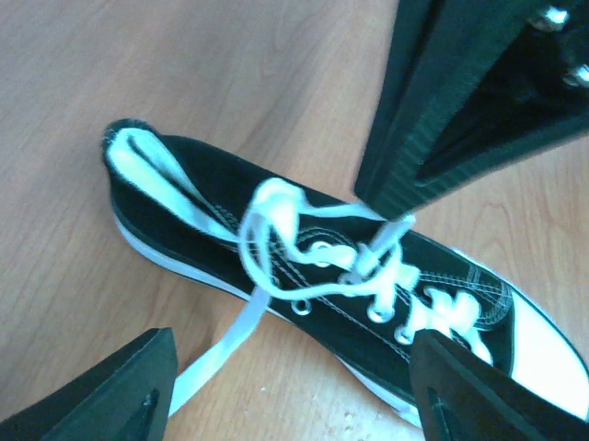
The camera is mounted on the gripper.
In the frame, the white sole relative to the shoe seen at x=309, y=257 is on the right.
Increasing the gripper's distance from the metal eyelet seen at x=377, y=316 requires a lateral move to the left.
Looking at the image, the white sole is positioned relative to the shoe in this vertical direction: down.
In image terms, the vertical direction the white sole must move to reach the metal eyelet is up.
